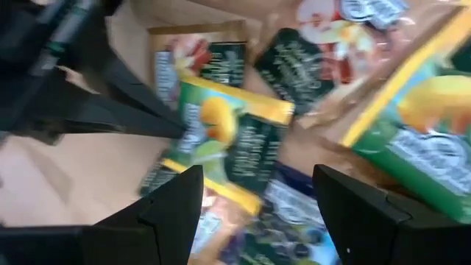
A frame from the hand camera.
Looking at the image, how far left or right of the fingertips is the yellow lemon-lime sachet at [409, 133]? Tell me briefly. 62 mm to the right to line up with the yellow lemon-lime sachet at [409, 133].
I'd like the distance from the camera to the yellow lemon-lime sachet at [409, 133]. Tell me briefly. About 101 mm from the camera.
on the wrist cam picture how far up or down is the yellow lemon-lime sachet at [409, 133] from where the fingers aim
Tell me briefly. A correction of 20 mm up.
